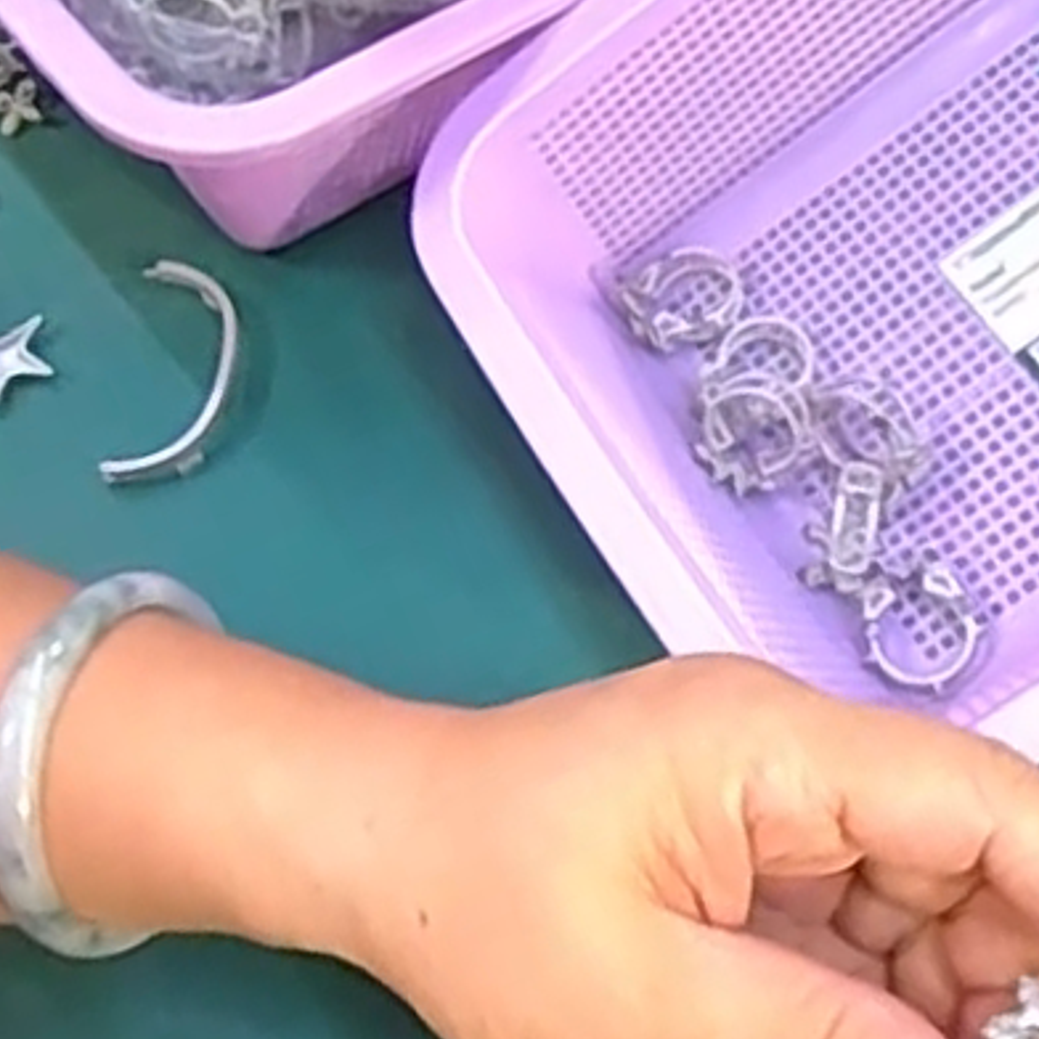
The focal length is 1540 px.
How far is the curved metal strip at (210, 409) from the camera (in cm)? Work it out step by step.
Opposite edges: (184, 262), (133, 484)
True span ≈ 5.7 cm
Apparent span = √((184 − 133)² + (484 − 262)²) = 228 px
Distance from the camera = focal length × true span ÷ apparent span = 1540 × 5.7 ÷ 228 = 38.5 cm
